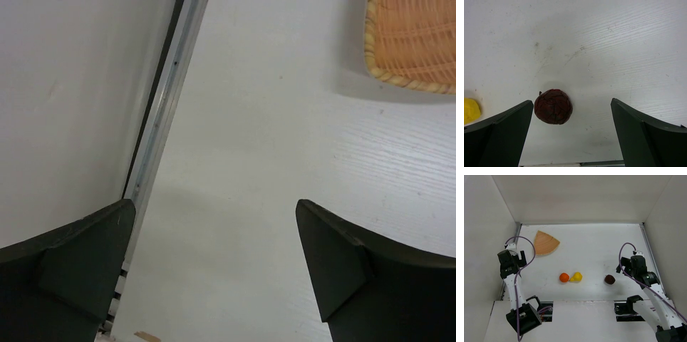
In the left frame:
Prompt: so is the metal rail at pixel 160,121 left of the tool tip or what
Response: Yes

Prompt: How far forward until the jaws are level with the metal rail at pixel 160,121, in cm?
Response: Something like 16.6 cm.

